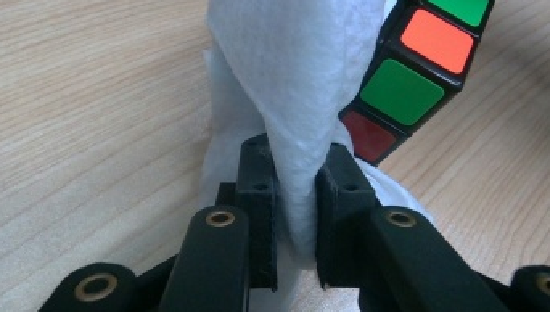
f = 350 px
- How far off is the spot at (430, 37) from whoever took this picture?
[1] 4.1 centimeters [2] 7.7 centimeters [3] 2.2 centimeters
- 2
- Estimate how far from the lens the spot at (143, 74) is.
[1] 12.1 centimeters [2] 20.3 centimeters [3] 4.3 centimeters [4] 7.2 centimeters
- 1
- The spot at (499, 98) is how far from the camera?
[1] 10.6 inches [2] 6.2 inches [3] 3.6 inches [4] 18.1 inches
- 2
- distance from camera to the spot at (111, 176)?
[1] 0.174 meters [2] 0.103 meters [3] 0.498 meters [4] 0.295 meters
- 2
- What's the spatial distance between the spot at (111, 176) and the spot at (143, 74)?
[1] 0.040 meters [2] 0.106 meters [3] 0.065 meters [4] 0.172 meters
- 1
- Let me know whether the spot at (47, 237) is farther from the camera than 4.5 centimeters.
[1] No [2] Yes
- 2
